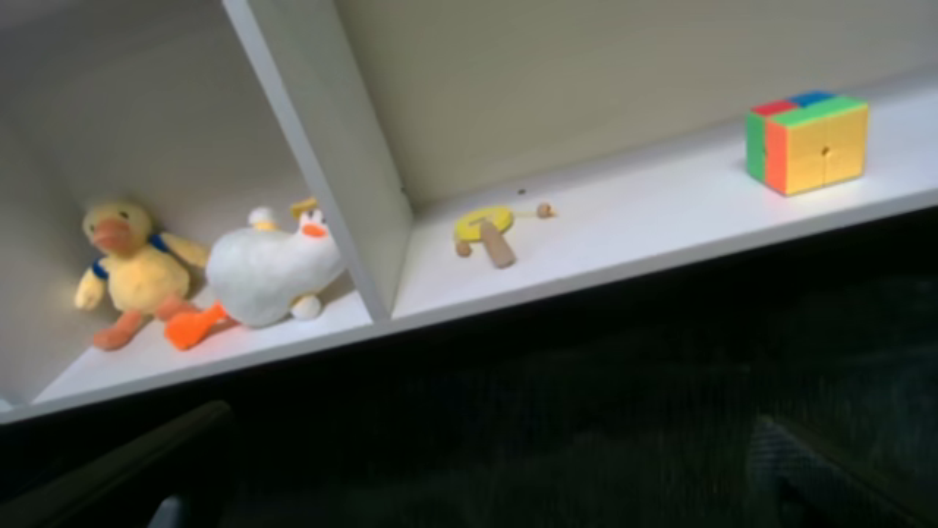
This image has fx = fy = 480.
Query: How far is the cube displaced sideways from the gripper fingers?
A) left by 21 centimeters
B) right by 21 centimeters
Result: B
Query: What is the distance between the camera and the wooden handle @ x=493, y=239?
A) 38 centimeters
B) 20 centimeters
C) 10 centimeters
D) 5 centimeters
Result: A
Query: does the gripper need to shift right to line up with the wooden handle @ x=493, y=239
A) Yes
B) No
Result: A
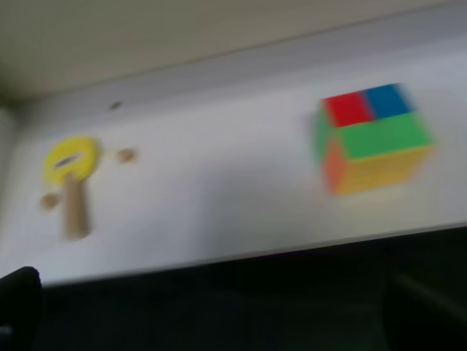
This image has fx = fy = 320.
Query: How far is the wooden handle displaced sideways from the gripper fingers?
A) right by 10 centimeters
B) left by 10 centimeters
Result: B
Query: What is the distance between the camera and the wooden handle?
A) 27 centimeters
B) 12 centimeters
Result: A
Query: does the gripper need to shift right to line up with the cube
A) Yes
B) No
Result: A
